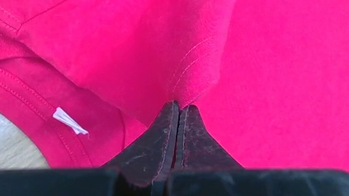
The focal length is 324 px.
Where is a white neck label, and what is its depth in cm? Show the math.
Pixel: (64, 119)
Endpoints: (55, 111), (81, 133)
Size in pixels = √((81 − 55)² + (133 − 111)²) = 34 px
Actual size ≈ 2.5 cm
Depth = focal length × actual size ÷ size in pixels = 324 × 2.5 ÷ 34 = 23.8 cm
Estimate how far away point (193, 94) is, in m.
0.159
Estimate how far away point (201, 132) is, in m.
0.105
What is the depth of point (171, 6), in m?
0.243
